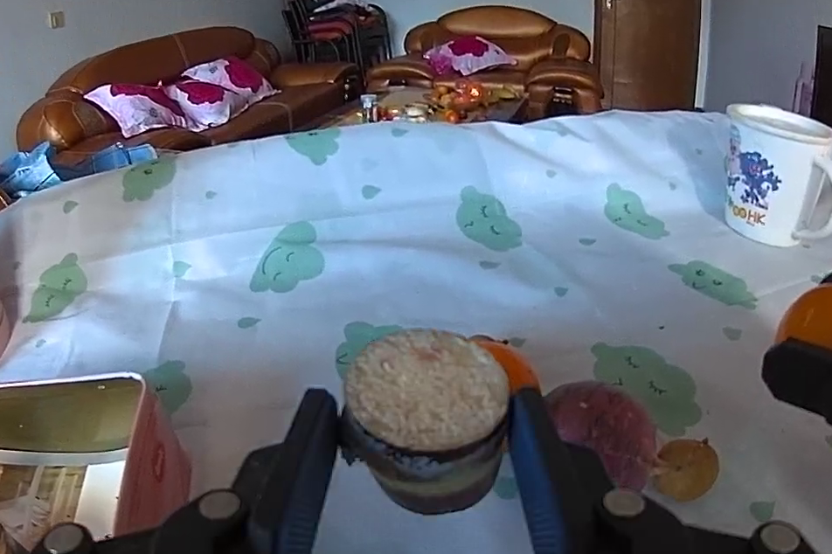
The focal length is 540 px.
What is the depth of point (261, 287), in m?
0.33
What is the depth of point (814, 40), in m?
2.10
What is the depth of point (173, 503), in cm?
16.2
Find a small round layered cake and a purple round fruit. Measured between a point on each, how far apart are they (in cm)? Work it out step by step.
Small round layered cake: at (425, 393), depth ~ 11.1 cm
Purple round fruit: at (590, 412), depth ~ 16.2 cm
Difference across the image ~ 5.7 cm
Depth difference = 16.2 - 11.1 = 5.1 cm
Total distance = sqrt(difference across the image**2 + depth difference**2) = sqrt(5.7**2 + 5.1**2) = 7.6 cm
